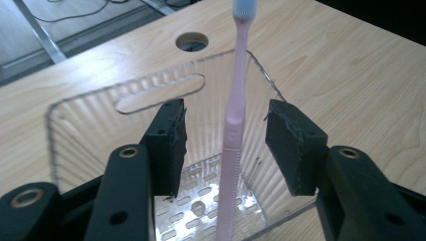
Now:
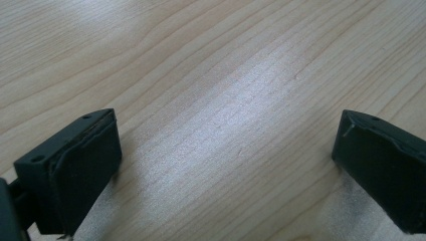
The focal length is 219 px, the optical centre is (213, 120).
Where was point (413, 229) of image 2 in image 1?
on the gripper
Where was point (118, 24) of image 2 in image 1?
out of view
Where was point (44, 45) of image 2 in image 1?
out of view
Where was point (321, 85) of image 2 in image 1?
out of view
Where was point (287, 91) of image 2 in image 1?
out of view
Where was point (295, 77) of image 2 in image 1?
out of view
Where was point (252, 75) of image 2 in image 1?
out of view
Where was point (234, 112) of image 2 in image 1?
out of view
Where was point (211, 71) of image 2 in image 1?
out of view
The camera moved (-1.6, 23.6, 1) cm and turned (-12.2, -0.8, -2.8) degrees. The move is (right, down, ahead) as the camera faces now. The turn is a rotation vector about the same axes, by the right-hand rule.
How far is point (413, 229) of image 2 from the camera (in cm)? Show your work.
Match in image 1: it moves with the camera, so can't triangulate
Estimated depth ≈ 5.9 cm
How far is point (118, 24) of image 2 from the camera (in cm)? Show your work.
Match in image 1: out of view, so can't triangulate
Estimated depth ≈ 12.6 cm
